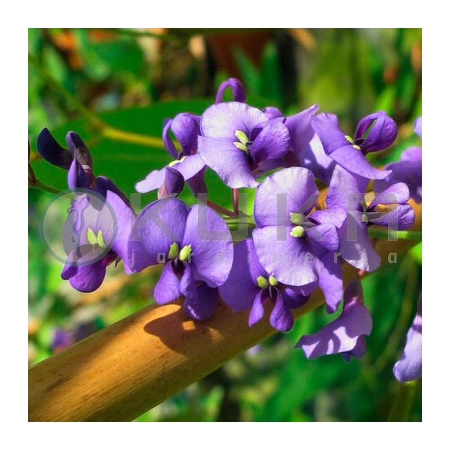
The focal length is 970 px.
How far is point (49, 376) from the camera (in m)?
0.10
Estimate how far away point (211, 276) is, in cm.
9.8
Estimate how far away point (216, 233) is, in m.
0.10
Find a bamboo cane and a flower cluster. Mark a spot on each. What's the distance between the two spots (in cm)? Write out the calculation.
Bamboo cane: at (149, 358), depth ≈ 9.9 cm
Flower cluster: at (279, 216), depth ≈ 9.8 cm
Difference across the image ≈ 2.0 cm
Depth difference = 9.9 - 9.8 = 0.1 cm
Distance = √(difference across the image² + depth difference²) = √(2.0² + 0.1²) = 2.0 cm
